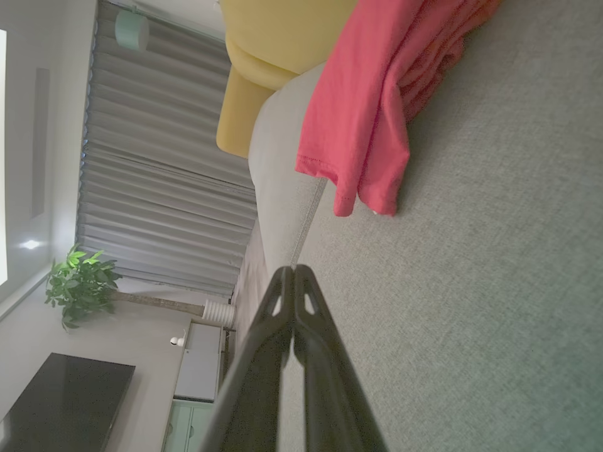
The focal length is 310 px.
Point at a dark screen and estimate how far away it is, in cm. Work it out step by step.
Location: (64, 408)
Endpoints: (16, 401), (115, 417)
Size in pixels = √((115 − 16)² + (417 − 401)²) = 100 px
Real size ≈ 71.9 cm
Depth = focal length × real size ÷ size in pixels = 310 × 71.9 ÷ 100 = 222.9 cm
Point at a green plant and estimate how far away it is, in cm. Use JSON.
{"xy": [80, 285], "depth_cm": 311.7}
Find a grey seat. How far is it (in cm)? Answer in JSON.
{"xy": [516, 282], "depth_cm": 12.9}
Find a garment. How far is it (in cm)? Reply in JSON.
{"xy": [372, 107], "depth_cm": 19.4}
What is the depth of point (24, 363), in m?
2.561
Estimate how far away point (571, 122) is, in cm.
12.1
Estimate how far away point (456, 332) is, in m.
0.150
